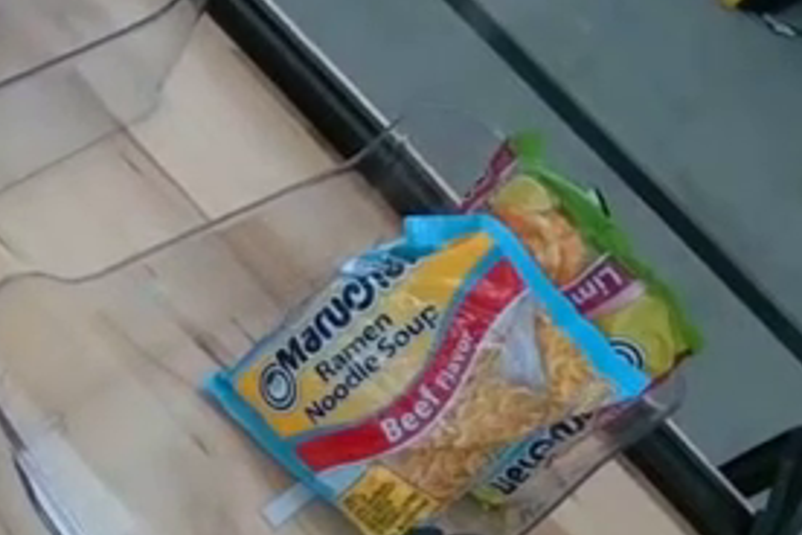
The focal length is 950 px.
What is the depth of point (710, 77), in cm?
240.1
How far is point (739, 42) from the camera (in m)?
2.537
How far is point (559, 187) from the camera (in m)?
0.384
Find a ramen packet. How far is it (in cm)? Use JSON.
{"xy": [440, 353], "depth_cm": 36.8}
